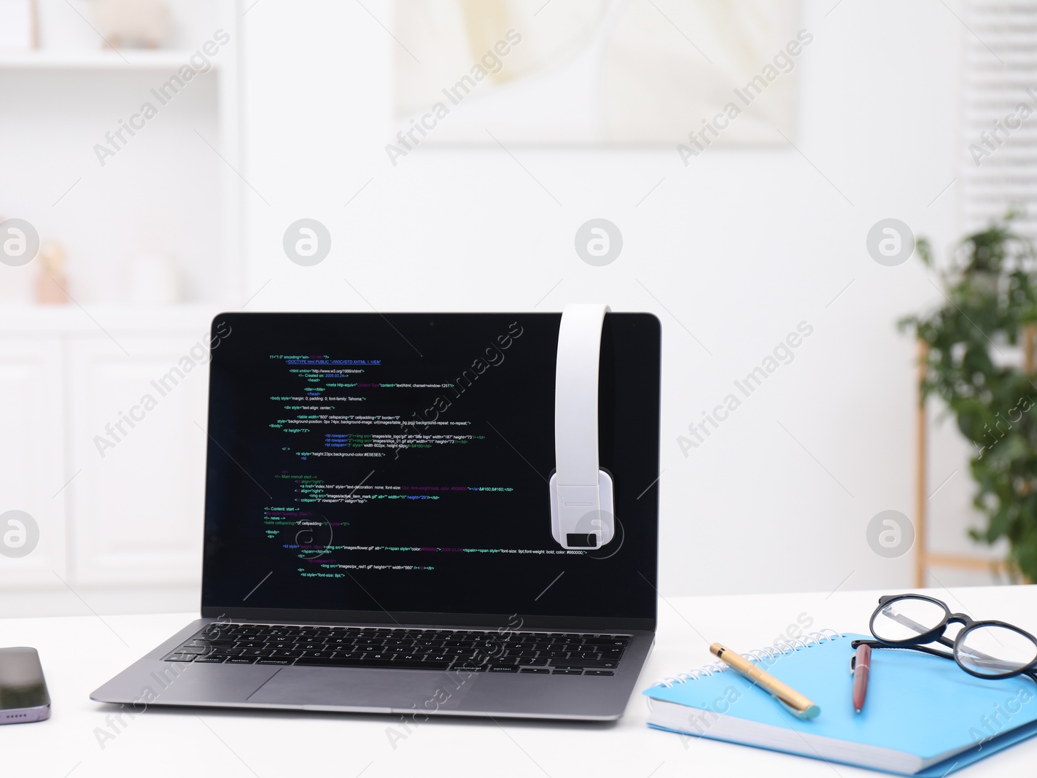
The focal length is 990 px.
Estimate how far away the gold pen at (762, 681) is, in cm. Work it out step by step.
Opposite edges: (711, 644), (816, 716)
Physical span parallel to the image plane ~ 9.6 cm
Apparent span = sqrt((816 - 711)**2 + (716 - 644)**2) = 127 px
Depth = focal length * physical span / apparent span = 990 * 9.6 / 127 = 74.8 cm
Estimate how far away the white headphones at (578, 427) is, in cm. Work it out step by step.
Opposite edges: (573, 304), (583, 550)
Physical span parallel to the image plane ~ 20.4 cm
Apparent span = sqrt((583 - 573)**2 + (550 - 304)**2) = 246 px
Depth = focal length * physical span / apparent span = 990 * 20.4 / 246 = 82.1 cm
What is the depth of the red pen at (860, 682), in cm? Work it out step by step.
Opposite edges: (863, 644), (857, 712)
Physical span parallel to the image plane ~ 5.3 cm
Apparent span = sqrt((863 - 857)**2 + (712 - 644)**2) = 68 px
Depth = focal length * physical span / apparent span = 990 * 5.3 / 68 = 77.2 cm
